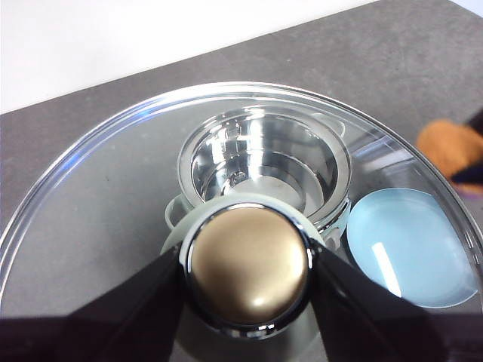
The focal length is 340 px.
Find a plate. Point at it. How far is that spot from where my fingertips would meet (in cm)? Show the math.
Where the fingertips would meet: pixel (246, 250), depth ≈ 13.3 cm
Plate: pixel (407, 244), depth ≈ 52.9 cm
Forward = object depth - fingertip depth = 52.9 - 13.3 = 39.6 cm
Right of the fingertips ≈ 24.7 cm
Down from the fingertips ≈ 7.1 cm
Distance = √(forward² + right² + down²) = √(39.6² + 24.7² + 7.1²) = 47.2 cm
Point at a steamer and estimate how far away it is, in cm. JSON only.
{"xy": [264, 161], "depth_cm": 58.2}
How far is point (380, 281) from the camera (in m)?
0.49
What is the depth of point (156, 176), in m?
0.64
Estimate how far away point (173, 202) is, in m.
0.45
